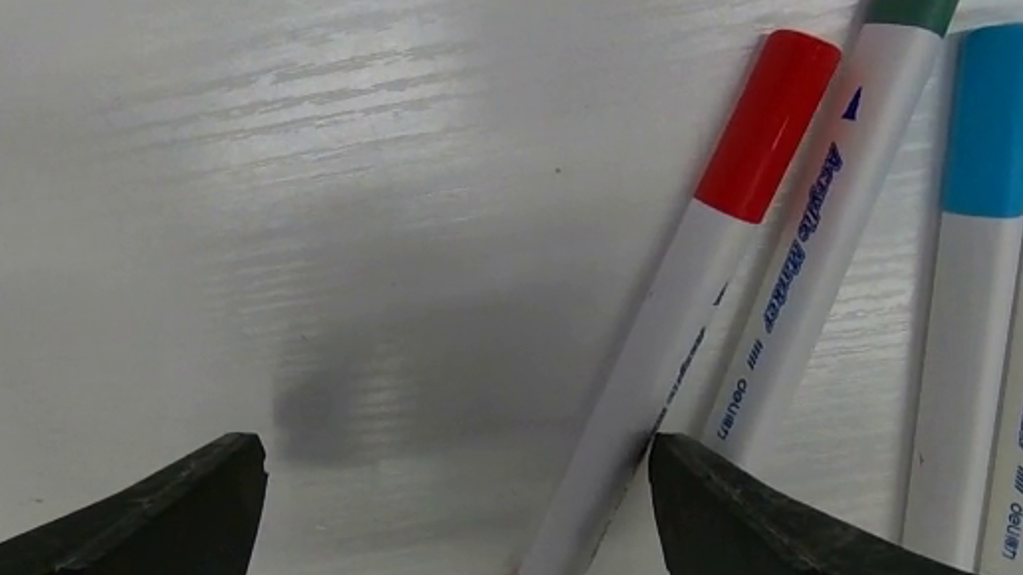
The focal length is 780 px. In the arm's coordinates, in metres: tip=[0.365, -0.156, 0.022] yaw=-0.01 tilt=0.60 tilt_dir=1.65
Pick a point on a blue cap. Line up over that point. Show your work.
Blue cap: at (1002, 78)
Spot straight below the gripper: (459, 428)
Gap right in the picture ≈ 0.089 m
Gap up in the picture ≈ 0.066 m
Picture right, in the arm's axes = (cos(yaw), sin(yaw)) = (cos(-0.01), sin(-0.01)) = (1.000, -0.010)
Picture up, in the arm's axes = (-sin(yaw), cos(yaw)) = (0.010, 1.000)
Move = gap right · picture right + gap up · picture up = 0.089 · (1.000, -0.010) + 0.066 · (0.010, 1.000) = (0.090, 0.065) m
Target = tip + move = (0.365, -0.156) + (0.090, 0.065) = (0.455, -0.091) m
Distance to move = √(0.090² + 0.065²) = 0.111 m
Already lined up (within 0.02 m)? 0.111 ≥ 0.02, so no
